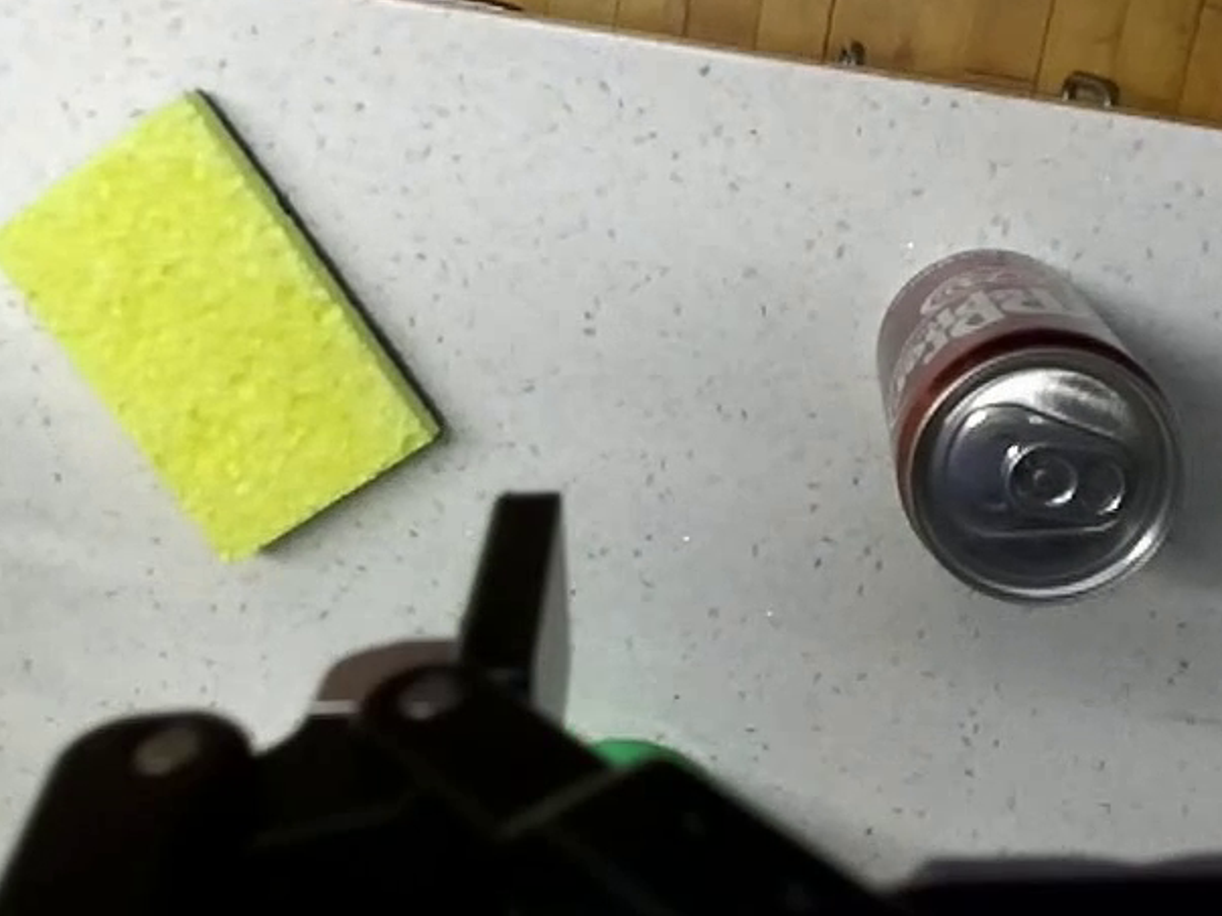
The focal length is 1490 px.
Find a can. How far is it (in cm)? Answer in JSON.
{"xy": [1020, 398], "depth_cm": 29.1}
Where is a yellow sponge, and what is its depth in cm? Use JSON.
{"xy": [163, 266], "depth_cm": 39.1}
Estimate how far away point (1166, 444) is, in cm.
29.2
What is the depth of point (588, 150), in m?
0.394
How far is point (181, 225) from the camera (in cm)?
38.7
